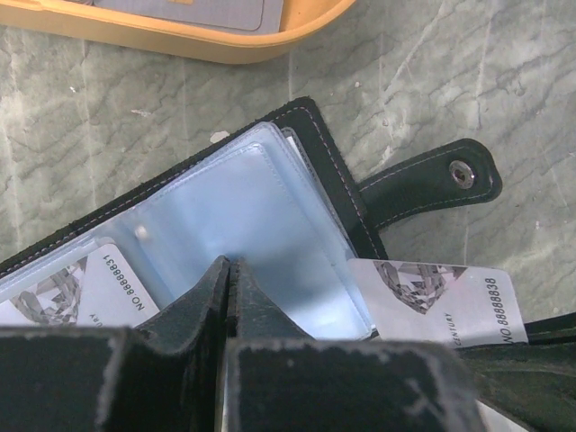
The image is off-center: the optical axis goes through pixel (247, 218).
Prompt: Could you work out the 3D offset from the gripper's fingertips to the white VIP credit card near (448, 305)? Three numbers please, in inches, along the camera axes: x right, y down, z forward.
Response: [2.8, 0.4, -1.0]

